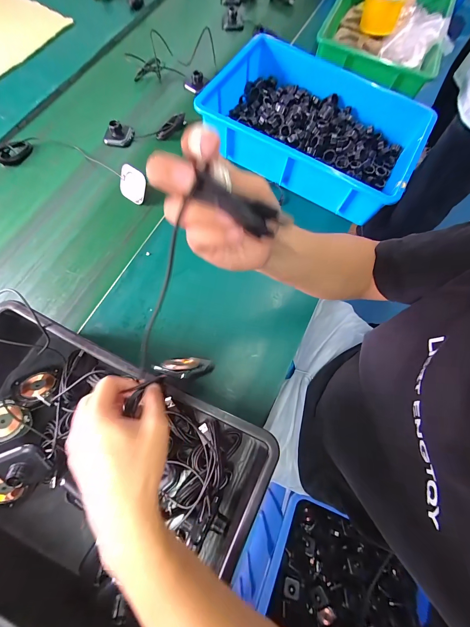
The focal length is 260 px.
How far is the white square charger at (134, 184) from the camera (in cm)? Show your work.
Opposite edges: (133, 166), (133, 203)
Actual span ≈ 7.2 cm
Span in pixels = 203 - 166 = 37 px
Distance from the camera = focal length * actual span / span in pixels = 260 * 7.2 / 37 = 50.6 cm
